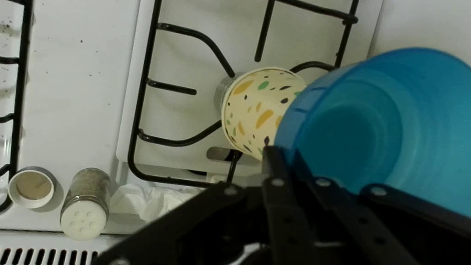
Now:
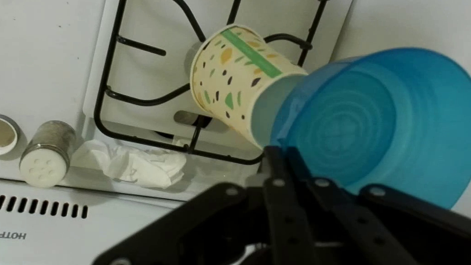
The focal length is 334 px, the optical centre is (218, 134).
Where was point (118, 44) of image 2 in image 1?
[148, 87]
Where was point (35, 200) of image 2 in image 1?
[74, 252]
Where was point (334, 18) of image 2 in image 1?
[361, 41]
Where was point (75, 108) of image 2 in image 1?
[109, 154]
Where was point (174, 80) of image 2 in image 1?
[205, 118]
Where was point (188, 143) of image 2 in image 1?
[223, 179]
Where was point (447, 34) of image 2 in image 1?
out of view
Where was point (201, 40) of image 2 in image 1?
[230, 76]
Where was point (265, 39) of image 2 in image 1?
[293, 70]
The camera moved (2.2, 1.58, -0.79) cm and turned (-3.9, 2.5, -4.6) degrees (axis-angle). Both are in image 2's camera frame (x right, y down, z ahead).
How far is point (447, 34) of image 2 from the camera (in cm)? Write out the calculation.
Same point in image 1: out of view, so can't triangulate
Estimated depth ≈ 34.4 cm
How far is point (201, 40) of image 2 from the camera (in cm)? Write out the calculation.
Same point in image 1: (230, 76)
Lens distortion: small
Without the rotation = (230, 76) rotated by (3.9, -2.5, 4.6) degrees = (221, 53)
Parallax in x = 221 - 201 = 20 px
Pixels from centre = 221 - 218 = 3 px
Depth = (focal length * move right - pixels from centre * move ahead) / parallax = (334 * 2.2 - 3 * (-0.79)) / 20 = (734.8 - (-2.37)) / 20 = 737.17 / 20 = 36.9 cm
